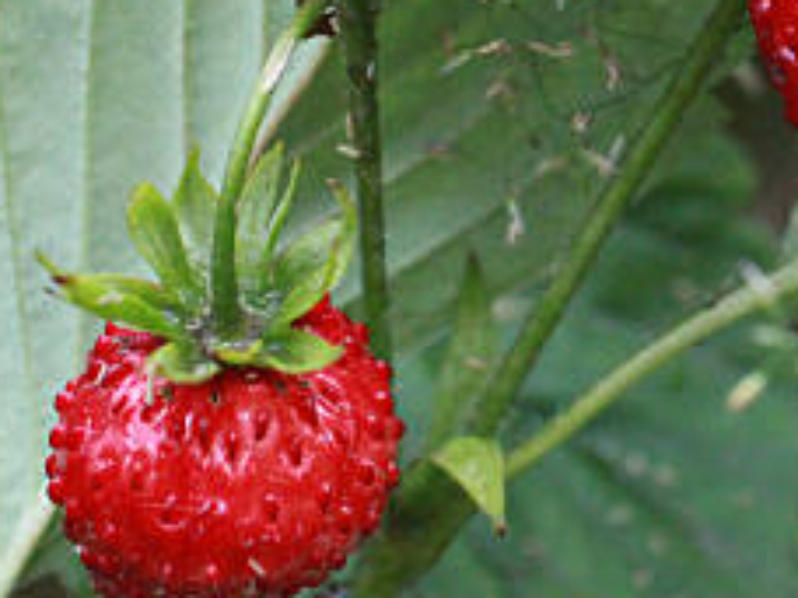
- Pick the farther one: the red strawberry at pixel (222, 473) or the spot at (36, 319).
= spot at (36, 319)
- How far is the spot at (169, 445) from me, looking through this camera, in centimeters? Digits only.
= 11.5
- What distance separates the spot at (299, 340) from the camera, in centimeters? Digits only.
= 11.5
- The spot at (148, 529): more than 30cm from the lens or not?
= nope
